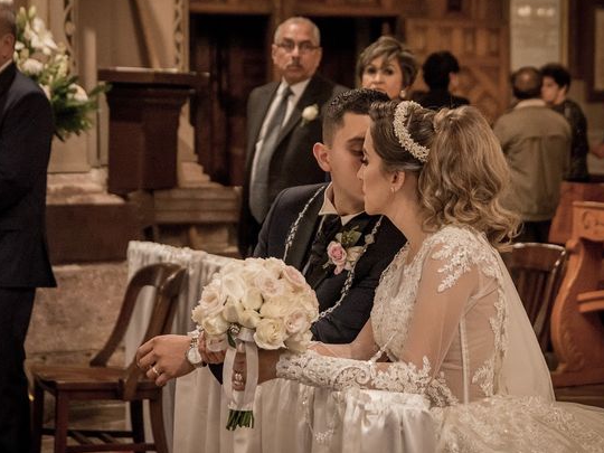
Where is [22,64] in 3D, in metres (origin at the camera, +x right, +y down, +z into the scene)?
(-1.21, -0.70, 5.95)

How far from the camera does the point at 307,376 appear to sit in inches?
116

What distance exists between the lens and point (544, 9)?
12.7 m

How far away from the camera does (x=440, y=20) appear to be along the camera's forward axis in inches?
456

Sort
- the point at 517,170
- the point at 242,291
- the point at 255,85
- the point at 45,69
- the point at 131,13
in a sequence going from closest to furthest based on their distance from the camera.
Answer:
the point at 242,291, the point at 45,69, the point at 517,170, the point at 131,13, the point at 255,85

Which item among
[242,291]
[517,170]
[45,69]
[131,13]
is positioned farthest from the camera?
[131,13]

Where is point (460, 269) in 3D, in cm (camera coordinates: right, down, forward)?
(34, 9, 297)

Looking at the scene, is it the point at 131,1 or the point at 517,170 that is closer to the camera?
the point at 517,170

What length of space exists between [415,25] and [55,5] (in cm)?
443

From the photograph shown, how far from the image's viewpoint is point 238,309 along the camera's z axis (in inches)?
113

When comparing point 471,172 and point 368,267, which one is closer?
point 471,172

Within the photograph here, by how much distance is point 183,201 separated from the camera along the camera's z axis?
23.0ft

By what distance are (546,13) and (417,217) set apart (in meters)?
9.95

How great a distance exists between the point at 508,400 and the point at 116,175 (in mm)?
4294

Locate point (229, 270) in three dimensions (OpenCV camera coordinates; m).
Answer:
(-0.16, 0.09, 2.96)

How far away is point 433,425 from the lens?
8.98ft

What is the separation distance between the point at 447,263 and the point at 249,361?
478 millimetres

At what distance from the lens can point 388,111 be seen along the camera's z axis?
3.16 m

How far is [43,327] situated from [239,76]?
5.86 metres

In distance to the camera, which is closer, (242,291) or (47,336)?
(242,291)

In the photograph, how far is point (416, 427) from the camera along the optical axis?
2706 millimetres

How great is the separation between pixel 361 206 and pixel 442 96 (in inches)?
132

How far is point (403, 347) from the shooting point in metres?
3.03
